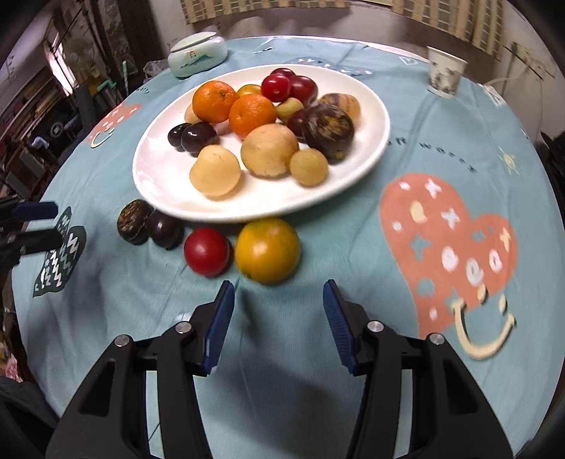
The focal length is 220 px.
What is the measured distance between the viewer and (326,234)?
0.476 ft

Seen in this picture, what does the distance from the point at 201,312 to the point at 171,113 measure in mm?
246

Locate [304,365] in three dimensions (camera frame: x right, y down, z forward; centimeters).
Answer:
(1.5, 7.9, 11.0)

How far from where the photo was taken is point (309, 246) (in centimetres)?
14.3

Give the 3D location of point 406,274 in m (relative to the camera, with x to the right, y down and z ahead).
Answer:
(0.084, 0.029, 0.125)

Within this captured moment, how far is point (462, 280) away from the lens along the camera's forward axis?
114 millimetres

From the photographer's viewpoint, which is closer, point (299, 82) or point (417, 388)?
point (417, 388)

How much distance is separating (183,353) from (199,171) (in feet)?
0.384

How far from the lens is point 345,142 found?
14.7 centimetres

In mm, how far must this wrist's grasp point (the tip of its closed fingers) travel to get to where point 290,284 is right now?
8

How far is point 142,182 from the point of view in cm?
15.4

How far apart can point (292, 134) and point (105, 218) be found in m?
0.215

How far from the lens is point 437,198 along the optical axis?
5.68 inches

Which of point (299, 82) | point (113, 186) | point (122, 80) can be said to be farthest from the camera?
point (122, 80)

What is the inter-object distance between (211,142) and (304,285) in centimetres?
15.2

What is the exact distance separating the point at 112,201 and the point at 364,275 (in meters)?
0.262

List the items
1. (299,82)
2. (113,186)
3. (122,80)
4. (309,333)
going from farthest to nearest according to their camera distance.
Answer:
1. (122,80)
2. (113,186)
3. (299,82)
4. (309,333)

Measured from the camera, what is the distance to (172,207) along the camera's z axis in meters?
0.136

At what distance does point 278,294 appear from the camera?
13.2 cm

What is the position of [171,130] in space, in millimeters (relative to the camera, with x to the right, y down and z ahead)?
(-113, -104, 189)

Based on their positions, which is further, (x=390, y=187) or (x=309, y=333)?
(x=390, y=187)

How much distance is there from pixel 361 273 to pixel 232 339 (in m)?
0.092

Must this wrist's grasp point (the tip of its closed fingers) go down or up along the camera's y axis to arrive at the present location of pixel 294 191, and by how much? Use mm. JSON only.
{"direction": "up", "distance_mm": 65}

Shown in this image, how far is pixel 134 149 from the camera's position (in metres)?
0.235

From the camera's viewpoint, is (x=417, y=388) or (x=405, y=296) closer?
(x=417, y=388)

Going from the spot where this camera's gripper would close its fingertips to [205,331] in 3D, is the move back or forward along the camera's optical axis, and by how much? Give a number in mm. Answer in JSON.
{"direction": "back", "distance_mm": 53}

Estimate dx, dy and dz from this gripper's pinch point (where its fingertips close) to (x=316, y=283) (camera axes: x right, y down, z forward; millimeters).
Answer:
(21, -4, 2)
